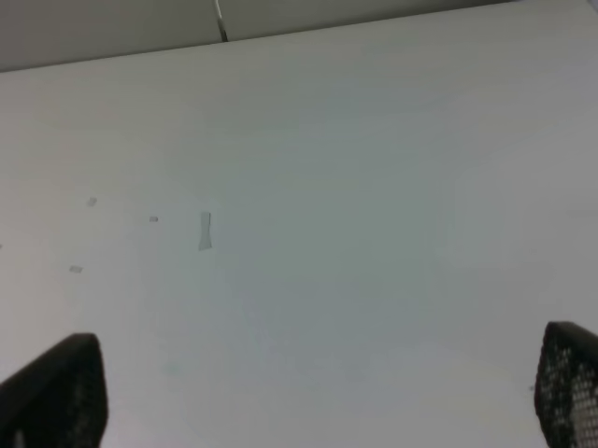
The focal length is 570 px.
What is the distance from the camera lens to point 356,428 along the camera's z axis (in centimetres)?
36.8

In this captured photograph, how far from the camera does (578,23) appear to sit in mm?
622

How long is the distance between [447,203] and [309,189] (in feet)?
0.388

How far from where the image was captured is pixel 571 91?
0.555 meters

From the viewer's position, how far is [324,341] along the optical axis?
0.409 metres

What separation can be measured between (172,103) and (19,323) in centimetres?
26.6

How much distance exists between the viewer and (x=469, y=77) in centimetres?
58.1

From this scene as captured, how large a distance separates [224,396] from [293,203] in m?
0.178

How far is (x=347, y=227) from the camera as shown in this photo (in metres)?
0.473

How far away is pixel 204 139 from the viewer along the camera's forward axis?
55.4cm

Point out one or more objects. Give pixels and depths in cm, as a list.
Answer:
- tape scrap (204, 231): 48.2 cm

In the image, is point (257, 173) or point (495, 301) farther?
point (257, 173)

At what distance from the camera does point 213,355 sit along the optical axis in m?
0.409

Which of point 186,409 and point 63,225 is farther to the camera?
point 63,225

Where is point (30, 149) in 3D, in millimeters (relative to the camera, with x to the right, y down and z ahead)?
(-265, -73, 563)

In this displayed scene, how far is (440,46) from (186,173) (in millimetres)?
308

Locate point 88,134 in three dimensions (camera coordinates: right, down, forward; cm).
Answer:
(-21.2, -8.9, 57.1)

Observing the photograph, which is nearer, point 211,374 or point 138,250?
point 211,374
